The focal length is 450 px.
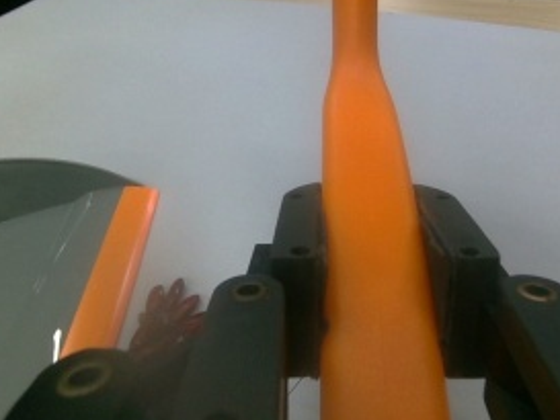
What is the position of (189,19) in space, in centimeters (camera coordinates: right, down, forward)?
(-7.8, -16.8, 39.5)

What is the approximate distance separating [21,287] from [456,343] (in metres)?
0.203

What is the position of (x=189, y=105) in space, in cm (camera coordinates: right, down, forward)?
(-5.8, -6.8, 29.4)

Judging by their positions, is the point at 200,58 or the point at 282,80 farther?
the point at 200,58

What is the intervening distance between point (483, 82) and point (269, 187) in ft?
0.472

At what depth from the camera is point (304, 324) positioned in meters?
0.078

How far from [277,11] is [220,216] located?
0.233 meters

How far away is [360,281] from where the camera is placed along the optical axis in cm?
8.1

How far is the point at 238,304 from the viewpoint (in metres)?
0.069

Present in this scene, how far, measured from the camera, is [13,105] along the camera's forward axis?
13.36 inches

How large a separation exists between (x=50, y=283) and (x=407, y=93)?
0.212 metres

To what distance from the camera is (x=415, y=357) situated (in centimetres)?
7.1

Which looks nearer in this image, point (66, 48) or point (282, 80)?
point (282, 80)

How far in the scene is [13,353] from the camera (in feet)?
0.624

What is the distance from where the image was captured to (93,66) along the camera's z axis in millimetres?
363

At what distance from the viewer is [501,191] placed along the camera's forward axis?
194 millimetres

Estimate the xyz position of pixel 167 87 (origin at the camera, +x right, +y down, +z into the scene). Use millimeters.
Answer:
(-78, -86, 317)

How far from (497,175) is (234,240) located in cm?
12.7

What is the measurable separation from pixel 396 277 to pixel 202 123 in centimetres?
21.7

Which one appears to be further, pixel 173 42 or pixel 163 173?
pixel 173 42

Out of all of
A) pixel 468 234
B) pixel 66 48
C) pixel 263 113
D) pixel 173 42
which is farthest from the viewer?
pixel 66 48

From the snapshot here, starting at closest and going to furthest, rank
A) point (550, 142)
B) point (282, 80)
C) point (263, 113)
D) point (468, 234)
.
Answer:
point (468, 234) < point (550, 142) < point (263, 113) < point (282, 80)

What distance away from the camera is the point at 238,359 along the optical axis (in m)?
0.057
